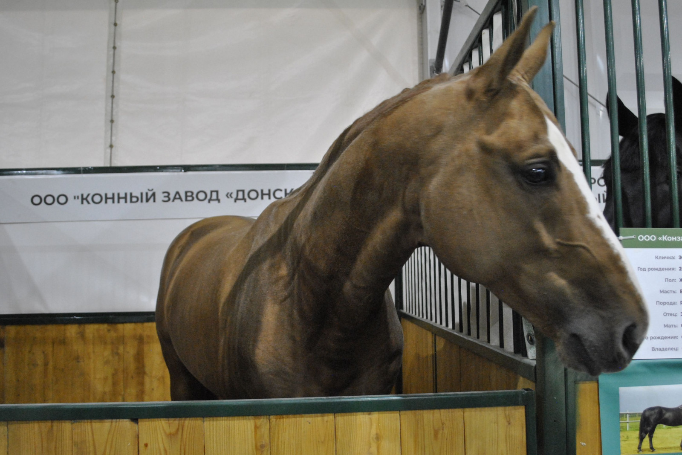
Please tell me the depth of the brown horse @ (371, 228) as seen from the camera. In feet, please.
5.0

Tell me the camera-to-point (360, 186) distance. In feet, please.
5.0

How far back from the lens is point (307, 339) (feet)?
5.5

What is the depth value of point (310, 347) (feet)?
5.5

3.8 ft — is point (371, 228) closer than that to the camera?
no

